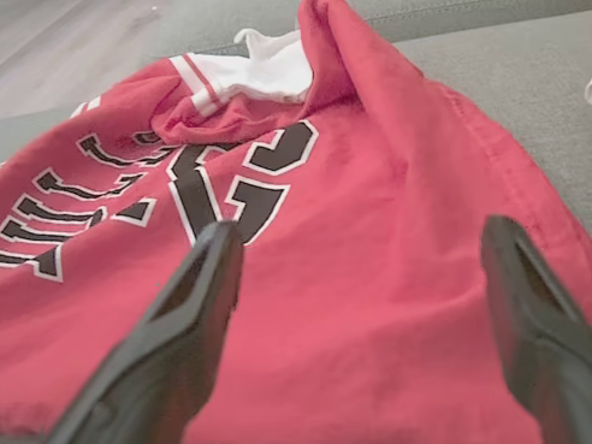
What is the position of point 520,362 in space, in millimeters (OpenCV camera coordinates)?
(32, 20, 83)

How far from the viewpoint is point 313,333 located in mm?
203

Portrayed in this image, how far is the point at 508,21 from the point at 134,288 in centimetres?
51.4

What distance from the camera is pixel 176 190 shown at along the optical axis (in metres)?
0.28

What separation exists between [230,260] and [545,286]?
0.169 ft

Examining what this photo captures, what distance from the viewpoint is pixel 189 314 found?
89 mm

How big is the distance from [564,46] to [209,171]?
24.7cm

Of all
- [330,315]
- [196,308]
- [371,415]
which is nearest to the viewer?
[196,308]

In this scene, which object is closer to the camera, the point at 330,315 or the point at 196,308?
the point at 196,308

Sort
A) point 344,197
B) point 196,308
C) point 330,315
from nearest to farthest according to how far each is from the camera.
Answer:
point 196,308 → point 330,315 → point 344,197

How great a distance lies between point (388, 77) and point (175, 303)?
8.48 inches

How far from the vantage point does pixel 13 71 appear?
1.98 meters

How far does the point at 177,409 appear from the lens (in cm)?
8.3

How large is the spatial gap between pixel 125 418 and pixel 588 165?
24.1 cm

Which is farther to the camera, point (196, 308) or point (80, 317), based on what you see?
point (80, 317)

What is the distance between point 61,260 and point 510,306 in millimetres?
224

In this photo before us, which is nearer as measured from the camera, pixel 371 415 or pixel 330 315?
pixel 371 415

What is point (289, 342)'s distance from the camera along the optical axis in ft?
0.67

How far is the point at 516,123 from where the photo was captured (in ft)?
0.97

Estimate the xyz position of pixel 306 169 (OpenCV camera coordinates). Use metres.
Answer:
(0.005, -0.026, 0.287)

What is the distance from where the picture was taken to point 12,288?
0.26 m

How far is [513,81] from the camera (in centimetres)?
33.5

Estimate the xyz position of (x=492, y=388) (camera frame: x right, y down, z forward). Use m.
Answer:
(0.059, 0.050, 0.177)
